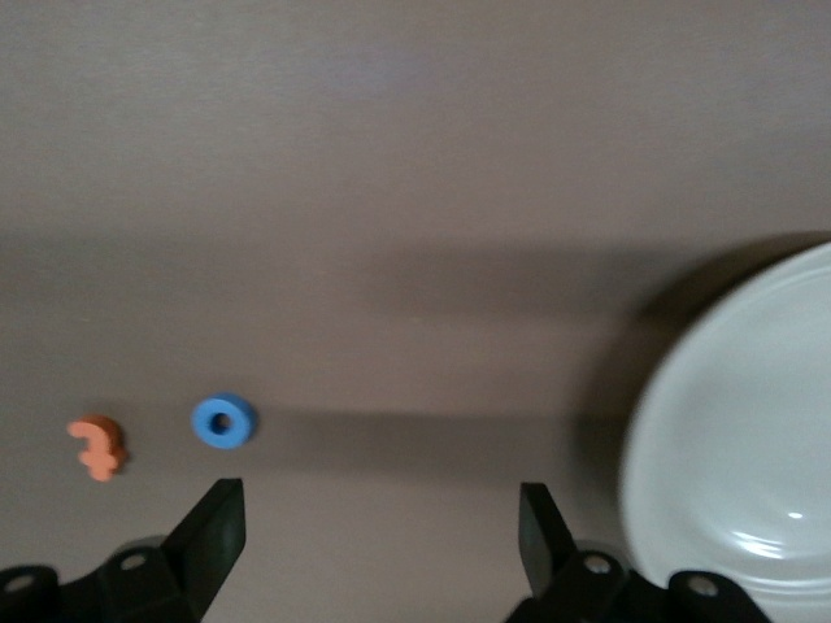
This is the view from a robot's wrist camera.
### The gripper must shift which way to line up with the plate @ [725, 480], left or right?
The answer is right.

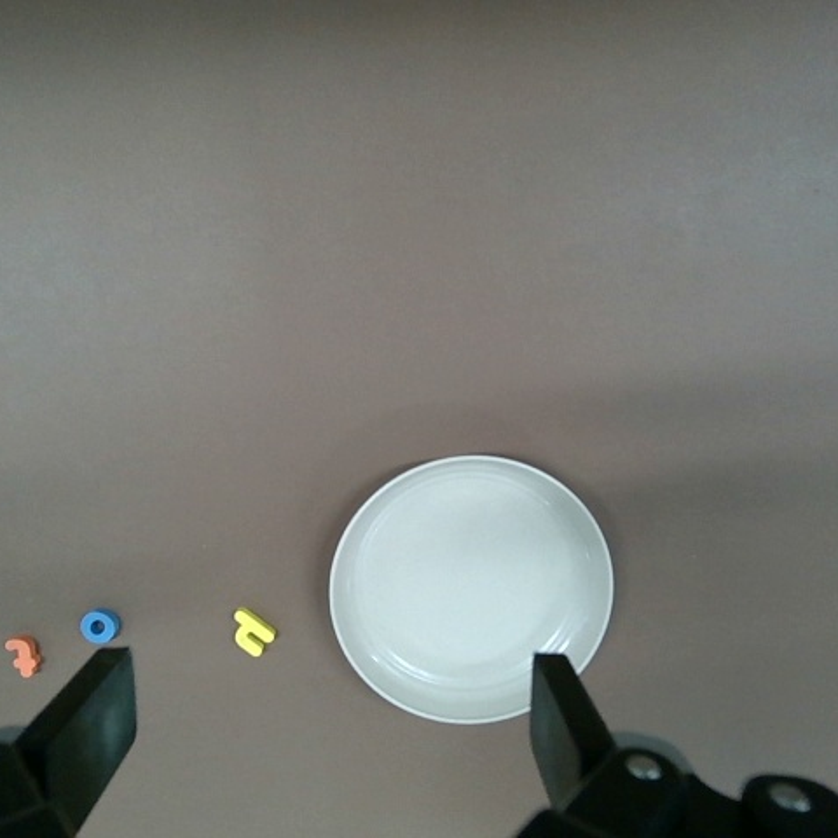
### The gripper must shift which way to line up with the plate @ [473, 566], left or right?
The answer is right.

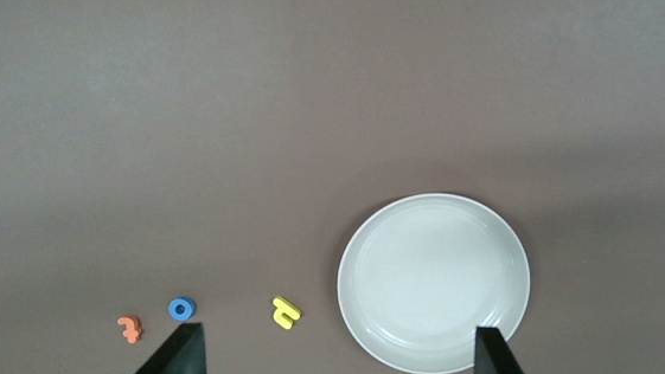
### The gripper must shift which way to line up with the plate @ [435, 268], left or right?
The answer is right.

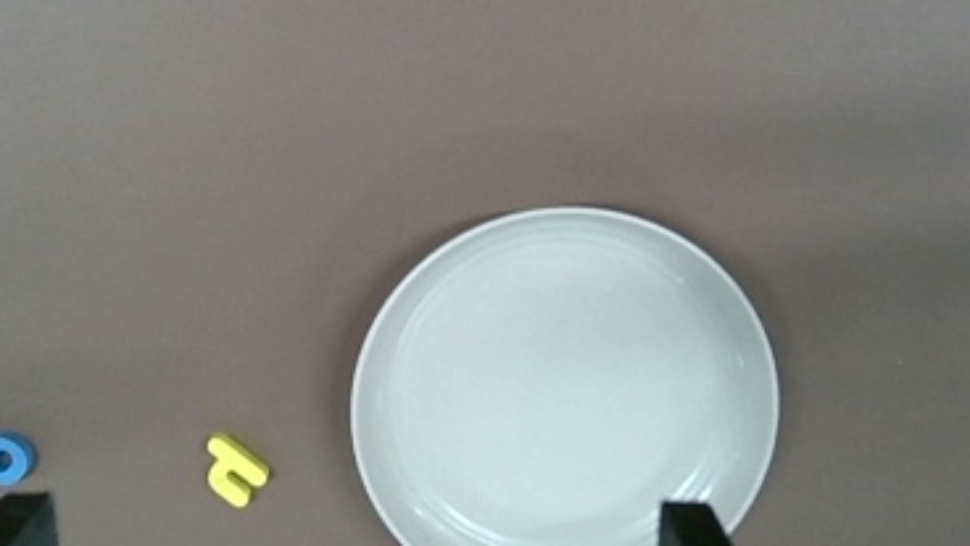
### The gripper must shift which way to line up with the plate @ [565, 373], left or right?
The answer is right.

